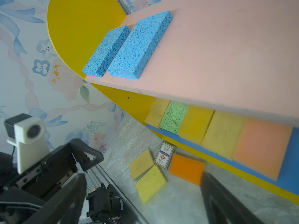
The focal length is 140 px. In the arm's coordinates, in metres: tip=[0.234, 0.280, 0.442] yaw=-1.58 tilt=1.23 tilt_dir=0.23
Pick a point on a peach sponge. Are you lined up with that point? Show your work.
Peach sponge: pixel (261, 147)
Spot straight below the gripper: (157, 186)
Offset right in the picture ≈ 0.112 m
Offset up in the picture ≈ 0.082 m
Picture right, in the arm's axes = (cos(yaw), sin(yaw)) = (cos(-1.58), sin(-1.58)) = (-0.009, -1.000)
Picture up, in the arm's axes = (-sin(yaw), cos(yaw)) = (1.000, -0.009)
Move = offset right * picture right + offset up * picture up = 0.112 * (-0.009, -1.000) + 0.082 * (1.000, -0.009) = (0.081, -0.113) m
New position = tip + move = (0.234, 0.280) + (0.081, -0.113) = (0.315, 0.167) m
Distance to move = sqrt(0.081^2 + (-0.113)^2) = 0.139 m
Lined up (within 0.02 m)? 0.139 >= 0.02, so no
